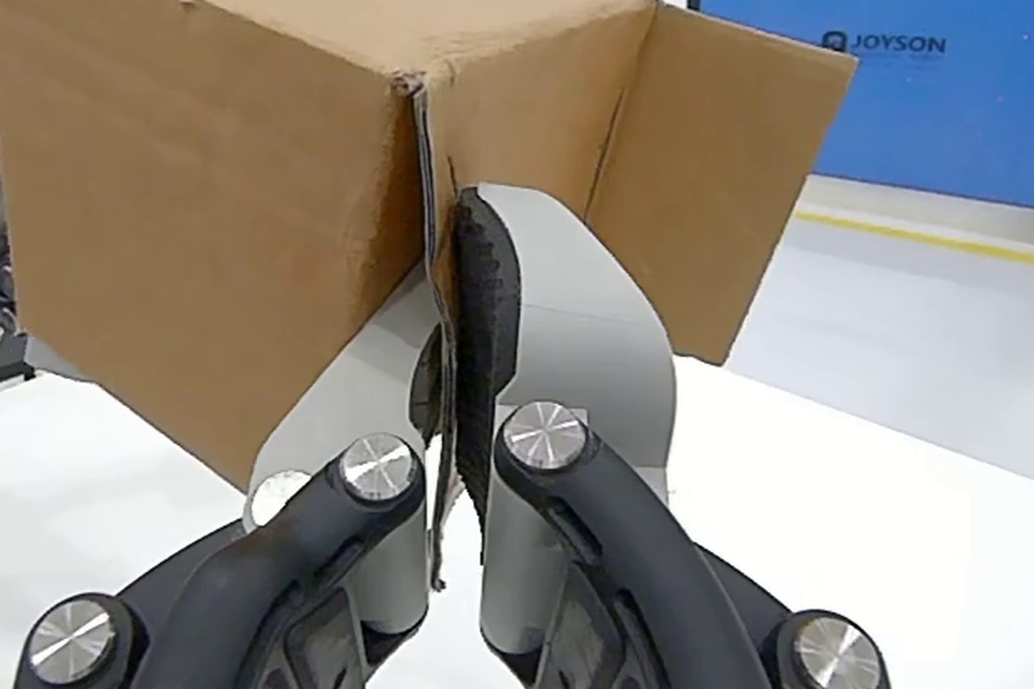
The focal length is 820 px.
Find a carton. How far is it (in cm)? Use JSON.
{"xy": [195, 142], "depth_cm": 11.6}
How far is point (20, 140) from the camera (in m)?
0.13
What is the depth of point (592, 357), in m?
0.09
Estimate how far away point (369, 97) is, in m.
0.10
